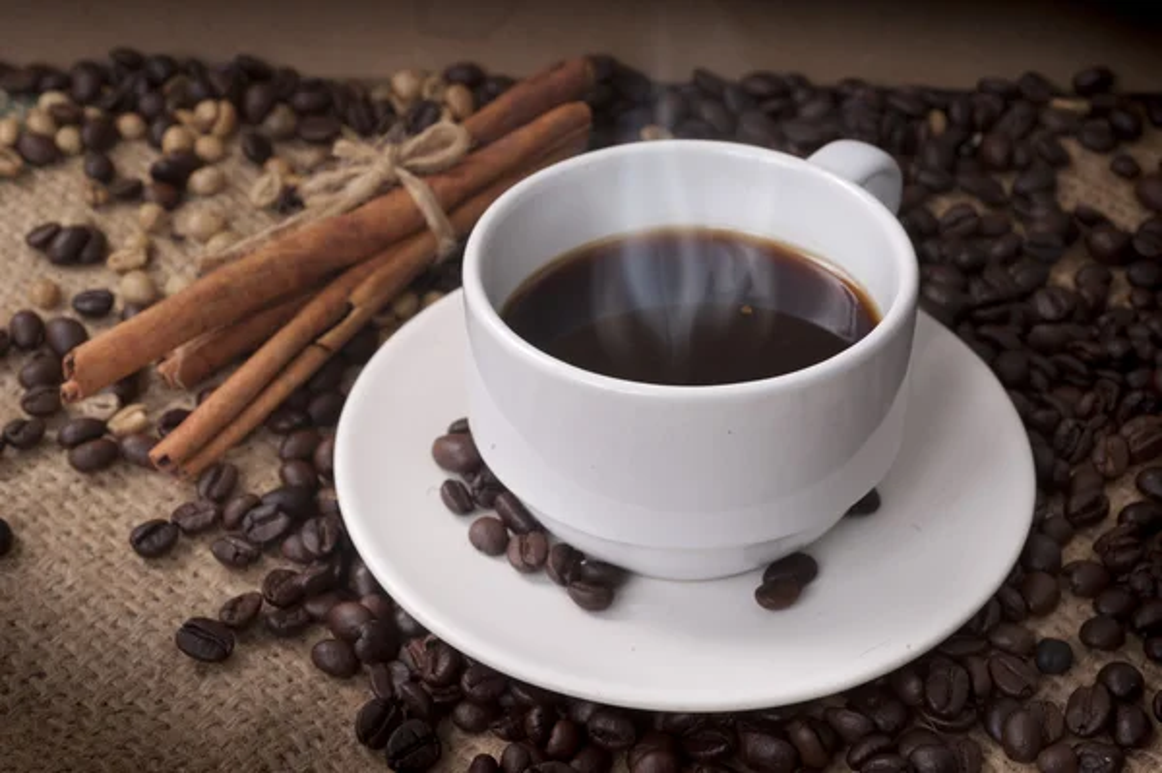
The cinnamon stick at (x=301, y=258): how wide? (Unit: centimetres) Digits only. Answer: 1.3
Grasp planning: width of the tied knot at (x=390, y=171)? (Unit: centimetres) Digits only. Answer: 4.2
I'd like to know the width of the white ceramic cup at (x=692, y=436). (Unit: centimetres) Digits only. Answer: 8.9
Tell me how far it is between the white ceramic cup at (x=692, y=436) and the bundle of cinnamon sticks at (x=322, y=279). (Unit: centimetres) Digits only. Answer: 16.6
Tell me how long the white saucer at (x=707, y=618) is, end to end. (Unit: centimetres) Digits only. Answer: 13.1
